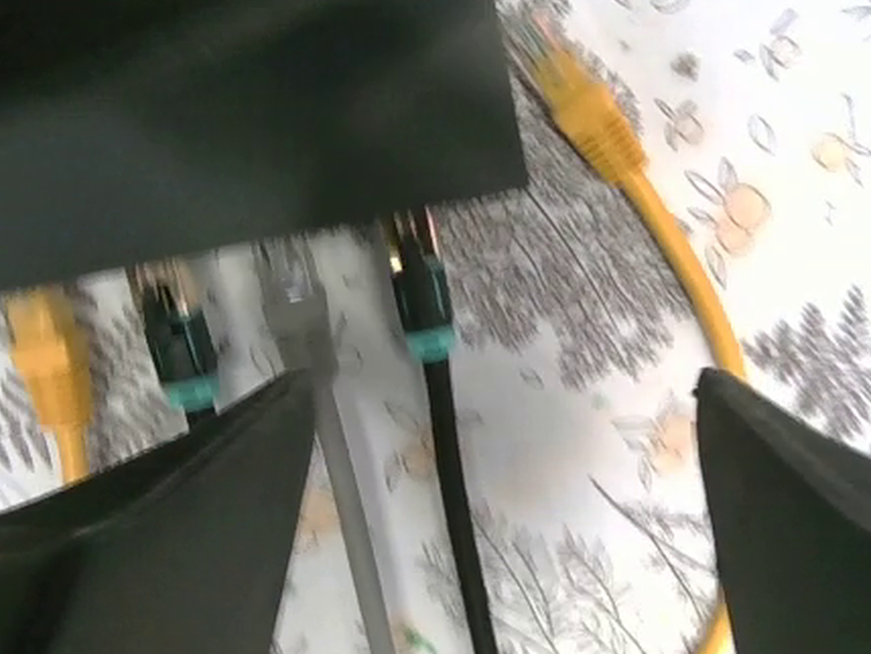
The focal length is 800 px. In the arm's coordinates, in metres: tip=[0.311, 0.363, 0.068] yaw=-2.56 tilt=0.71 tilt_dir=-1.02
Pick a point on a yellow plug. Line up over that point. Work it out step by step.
Yellow plug: pixel (49, 344)
Spot straight below the gripper: (502, 332)
Offset right in the picture ≈ -0.103 m
Offset up in the picture ≈ 0.000 m
Picture right, in the arm's axes = (cos(yaw), sin(yaw)) = (cos(-2.56), sin(-2.56)) = (-0.836, -0.549)
Picture up, in the arm's axes = (-sin(yaw), cos(yaw)) = (0.549, -0.836)
Move = offset right × picture right + offset up × picture up = -0.103 × (-0.836, -0.549) + 0.000 × (0.549, -0.836) = (0.086, 0.057) m
Goal = tip + move = (0.311, 0.363) + (0.086, 0.057) = (0.397, 0.420) m
Length of the move = √(0.086² + 0.057²) = 0.103 m
Lined up before the move (within 0.02 m)? 0.103 ≥ 0.02, so no
